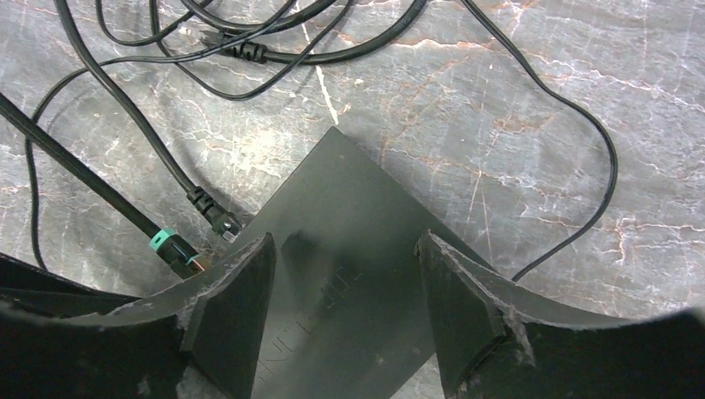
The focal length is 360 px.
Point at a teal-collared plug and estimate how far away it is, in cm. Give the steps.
Pixel: (170, 245)
Edges: (170, 265), (188, 243)
Span in the image = √((188 − 170)² + (265 − 243)²) = 28 px
Real span ≈ 1.3 cm
Depth = focal length × real span ÷ span in the image = 360 × 1.3 ÷ 28 = 16.7 cm
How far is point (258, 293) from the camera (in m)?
0.122
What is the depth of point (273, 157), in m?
0.189
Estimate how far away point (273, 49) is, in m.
0.187
